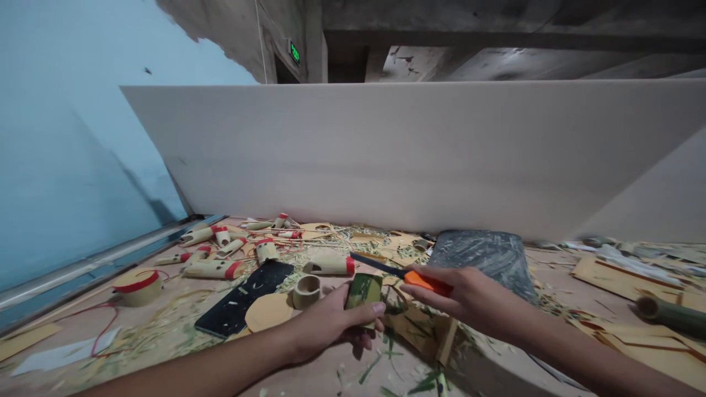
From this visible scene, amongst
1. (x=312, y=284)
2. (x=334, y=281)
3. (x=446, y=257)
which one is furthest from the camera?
(x=446, y=257)

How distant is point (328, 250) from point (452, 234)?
364mm

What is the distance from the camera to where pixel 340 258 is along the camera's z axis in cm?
35.4

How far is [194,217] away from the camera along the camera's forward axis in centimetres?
63.5

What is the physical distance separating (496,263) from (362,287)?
0.307 m

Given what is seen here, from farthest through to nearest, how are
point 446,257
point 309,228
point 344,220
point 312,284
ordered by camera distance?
point 344,220 → point 309,228 → point 446,257 → point 312,284

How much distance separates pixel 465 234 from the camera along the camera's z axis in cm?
47.9

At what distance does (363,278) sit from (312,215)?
16.77 inches

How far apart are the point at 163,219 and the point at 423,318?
1000 millimetres

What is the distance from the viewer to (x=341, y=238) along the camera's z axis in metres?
0.504

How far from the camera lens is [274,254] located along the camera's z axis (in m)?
0.394

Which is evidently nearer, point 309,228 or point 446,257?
point 446,257

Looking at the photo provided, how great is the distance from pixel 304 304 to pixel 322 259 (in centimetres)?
10.1

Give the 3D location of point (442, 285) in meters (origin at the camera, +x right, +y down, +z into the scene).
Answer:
(0.123, 0.152, 0.224)

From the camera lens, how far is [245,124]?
1.856 ft

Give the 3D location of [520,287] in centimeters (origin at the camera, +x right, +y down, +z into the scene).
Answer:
(31.6, 21.9, 31.4)

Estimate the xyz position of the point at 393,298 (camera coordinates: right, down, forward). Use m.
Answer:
(0.080, 0.243, 0.310)

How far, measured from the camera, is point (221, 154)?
559mm

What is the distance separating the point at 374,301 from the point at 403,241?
25.8cm

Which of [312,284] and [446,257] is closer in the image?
[312,284]

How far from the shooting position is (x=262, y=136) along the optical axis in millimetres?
593

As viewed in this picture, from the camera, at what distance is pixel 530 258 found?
1.493ft

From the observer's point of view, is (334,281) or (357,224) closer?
(334,281)
